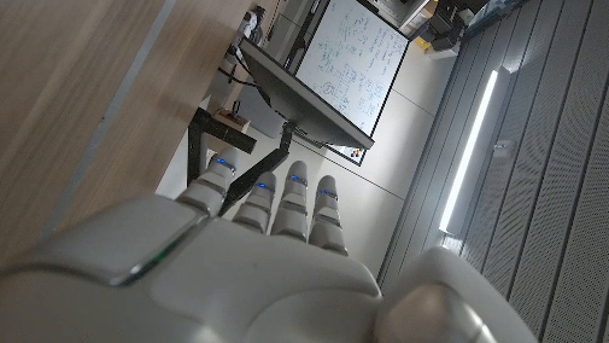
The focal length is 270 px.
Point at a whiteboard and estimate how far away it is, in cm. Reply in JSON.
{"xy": [352, 59], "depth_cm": 224.3}
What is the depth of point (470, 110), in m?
2.316
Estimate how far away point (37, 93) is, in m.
0.188
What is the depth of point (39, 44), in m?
0.174
